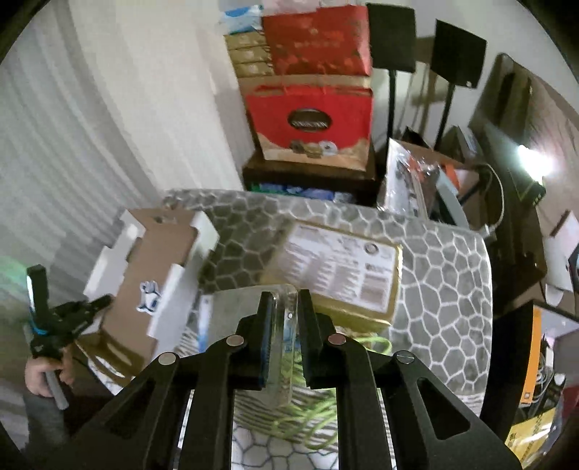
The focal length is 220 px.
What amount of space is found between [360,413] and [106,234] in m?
0.62

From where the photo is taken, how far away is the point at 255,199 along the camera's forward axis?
0.36 m

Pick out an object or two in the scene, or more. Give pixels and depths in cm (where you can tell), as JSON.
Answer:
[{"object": "cardboard box", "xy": [152, 275], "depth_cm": 31.4}, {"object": "worktop", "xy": [445, 289], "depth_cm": 23.2}, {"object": "cable", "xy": [311, 409]}, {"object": "clear flat packet", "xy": [284, 325]}, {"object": "labelled package", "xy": [344, 268], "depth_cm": 21.5}]

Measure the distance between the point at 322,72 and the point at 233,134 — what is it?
0.33 metres

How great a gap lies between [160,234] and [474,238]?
0.53m

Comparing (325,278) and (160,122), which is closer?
(325,278)

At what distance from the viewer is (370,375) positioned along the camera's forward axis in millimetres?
54

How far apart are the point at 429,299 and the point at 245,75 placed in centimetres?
71.6

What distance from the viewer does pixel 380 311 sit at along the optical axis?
0.18 meters

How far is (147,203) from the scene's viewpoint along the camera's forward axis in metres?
0.47

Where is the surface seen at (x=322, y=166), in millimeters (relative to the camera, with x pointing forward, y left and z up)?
(648, -120, 224)

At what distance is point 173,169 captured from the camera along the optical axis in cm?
43.7

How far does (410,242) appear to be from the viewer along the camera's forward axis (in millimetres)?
276

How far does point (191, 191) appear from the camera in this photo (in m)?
0.40

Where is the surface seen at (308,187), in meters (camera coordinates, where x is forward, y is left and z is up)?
(0.697, -0.079, 0.168)

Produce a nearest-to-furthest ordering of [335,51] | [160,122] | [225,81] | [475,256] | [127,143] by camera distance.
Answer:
[475,256]
[127,143]
[160,122]
[335,51]
[225,81]

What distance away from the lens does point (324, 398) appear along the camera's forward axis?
19.3 cm

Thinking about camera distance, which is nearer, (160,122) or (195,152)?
(160,122)
